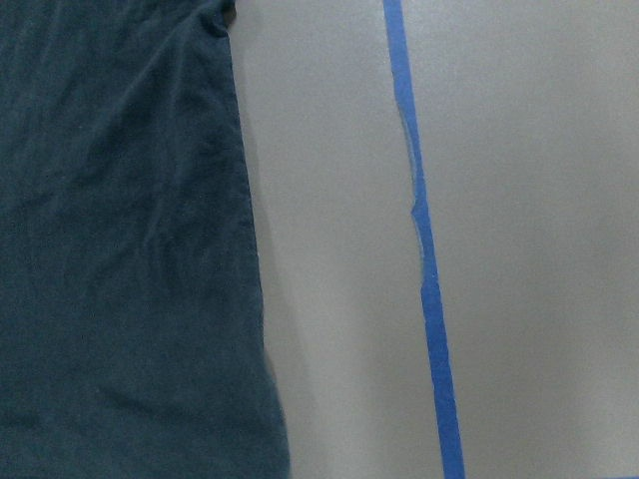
The estimated distance from the cloth near x=120, y=250 to point x=276, y=130 is 111 millimeters.
Looking through the camera, the cloth near x=120, y=250 is about 259 millimeters away.
From the lens, point x=541, y=99 is about 239 millimeters away.
